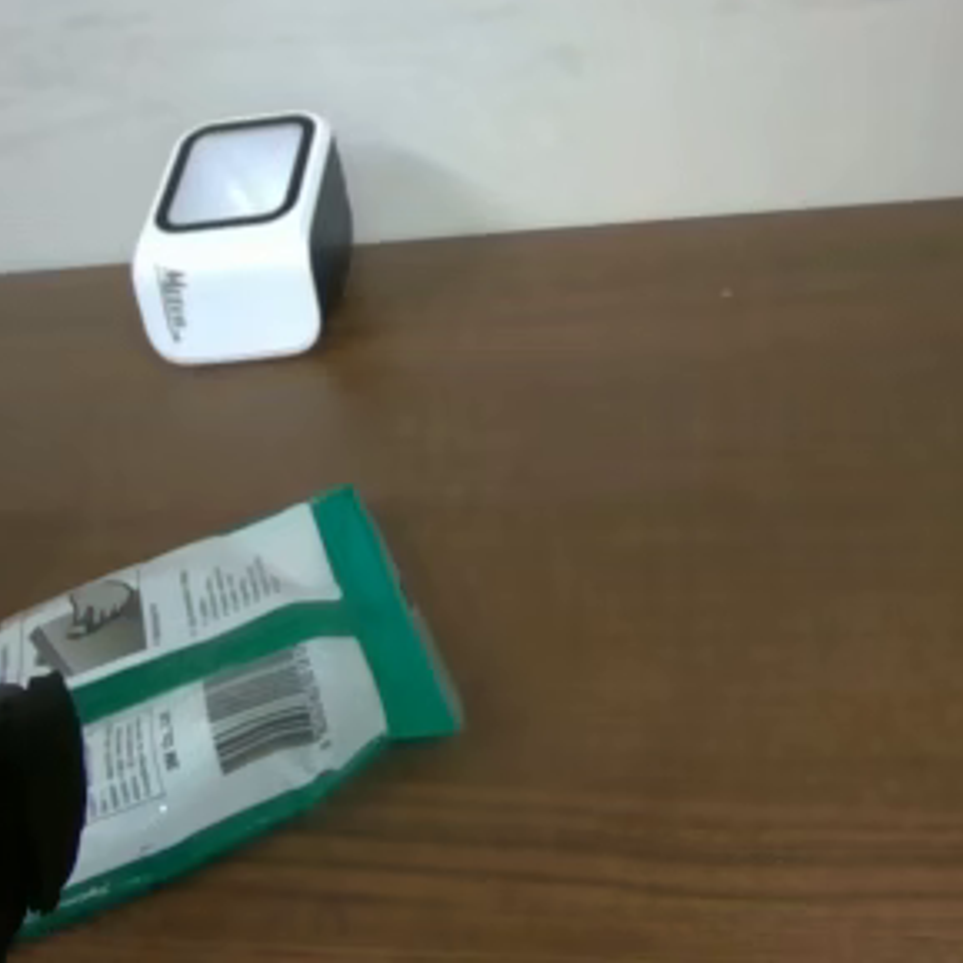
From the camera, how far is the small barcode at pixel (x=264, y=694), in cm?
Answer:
approx. 31.7 cm
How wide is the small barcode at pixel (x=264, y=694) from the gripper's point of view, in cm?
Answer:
approx. 3.1 cm
